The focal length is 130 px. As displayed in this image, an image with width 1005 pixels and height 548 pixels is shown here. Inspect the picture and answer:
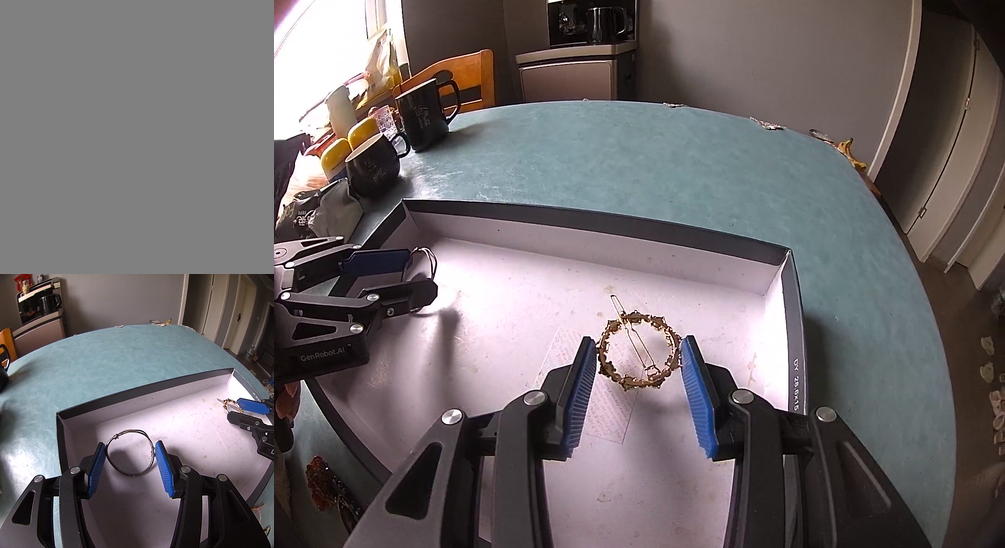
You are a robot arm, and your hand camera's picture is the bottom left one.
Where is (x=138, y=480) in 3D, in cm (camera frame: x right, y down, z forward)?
(0.2, 6.8, 11.5)

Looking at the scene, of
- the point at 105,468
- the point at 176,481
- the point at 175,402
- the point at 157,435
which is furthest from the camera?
the point at 175,402

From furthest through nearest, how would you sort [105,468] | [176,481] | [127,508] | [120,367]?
[120,367]
[105,468]
[127,508]
[176,481]

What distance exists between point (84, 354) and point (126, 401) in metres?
0.195

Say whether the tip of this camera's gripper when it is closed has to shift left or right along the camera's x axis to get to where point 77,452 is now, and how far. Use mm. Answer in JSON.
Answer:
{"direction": "left", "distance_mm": 59}

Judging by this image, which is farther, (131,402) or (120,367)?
(120,367)

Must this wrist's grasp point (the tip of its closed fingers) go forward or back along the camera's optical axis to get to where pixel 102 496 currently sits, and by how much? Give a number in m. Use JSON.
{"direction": "back", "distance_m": 0.027}

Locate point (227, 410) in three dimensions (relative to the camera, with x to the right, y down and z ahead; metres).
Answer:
(0.144, -0.002, 0.171)

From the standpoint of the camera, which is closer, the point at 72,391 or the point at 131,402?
the point at 131,402

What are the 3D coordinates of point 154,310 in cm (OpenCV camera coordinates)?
(20.4, -109.6, 110.3)

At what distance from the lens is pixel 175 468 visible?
0.262 ft

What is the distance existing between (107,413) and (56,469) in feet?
0.295

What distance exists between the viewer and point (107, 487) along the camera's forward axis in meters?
0.109

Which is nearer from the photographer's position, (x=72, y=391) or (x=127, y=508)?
(x=127, y=508)

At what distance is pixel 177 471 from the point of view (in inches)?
3.03

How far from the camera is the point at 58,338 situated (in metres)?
0.691

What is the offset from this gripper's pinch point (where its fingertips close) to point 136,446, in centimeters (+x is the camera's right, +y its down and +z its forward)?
(0.6, 0.1, 0.7)

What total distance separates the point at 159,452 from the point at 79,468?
0.067 m

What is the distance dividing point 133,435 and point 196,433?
78 millimetres

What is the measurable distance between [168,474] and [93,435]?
0.318 feet

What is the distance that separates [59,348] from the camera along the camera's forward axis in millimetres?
293

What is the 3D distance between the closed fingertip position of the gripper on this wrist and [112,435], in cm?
2.7

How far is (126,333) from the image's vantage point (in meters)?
0.344

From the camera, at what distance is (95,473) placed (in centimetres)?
7.9

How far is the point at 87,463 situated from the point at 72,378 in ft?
0.574

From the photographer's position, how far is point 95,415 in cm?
13.8

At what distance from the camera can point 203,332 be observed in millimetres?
1850
